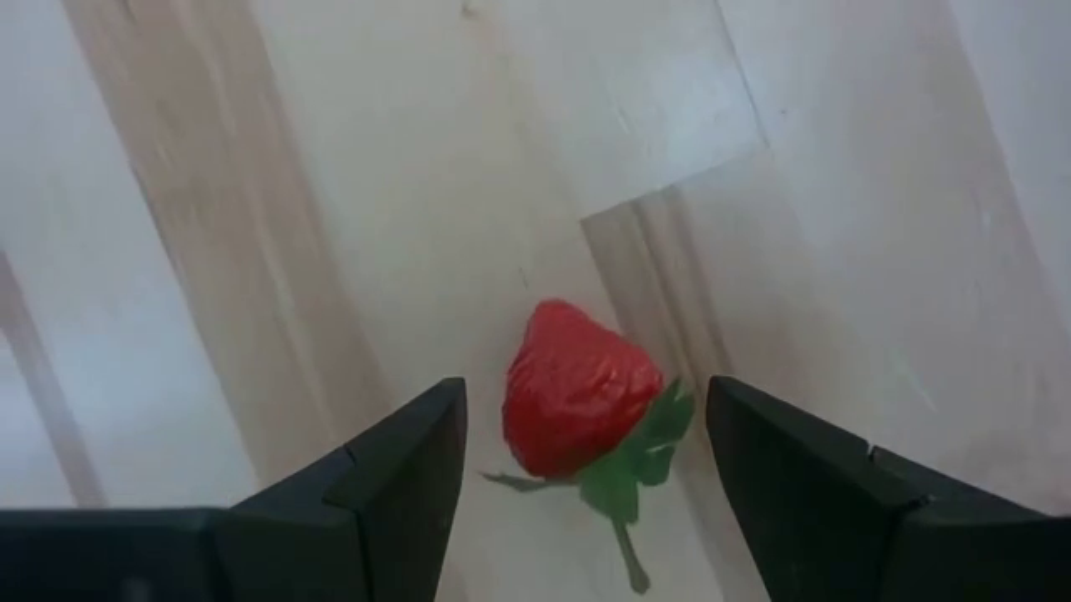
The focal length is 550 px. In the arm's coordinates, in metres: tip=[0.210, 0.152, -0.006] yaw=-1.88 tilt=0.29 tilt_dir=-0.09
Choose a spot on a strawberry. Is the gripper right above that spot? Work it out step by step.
Strawberry: at (574, 402)
Spot straight below the gripper: (591, 397)
Gap right in the image ≈ -0.003 m
Gap up in the image ≈ 0.004 m
Image right, in the arm's axes = (cos(yaw), sin(yaw)) = (cos(-1.88), sin(-1.88)) = (-0.304, -0.953)
Image up, in the arm's axes = (-sin(yaw), cos(yaw)) = (0.953, -0.304)
Move = gap right × image right + gap up × image up = -0.003 × (-0.304, -0.953) + 0.004 × (0.953, -0.304) = (0.005, 0.002) m
Target = tip + move = (0.210, 0.152) + (0.005, 0.002) = (0.215, 0.154) m
Length of the move = √(0.005² + 0.002²) = 0.005 m
Lined up (within 0.02 m)? 0.005 < 0.02, so yes
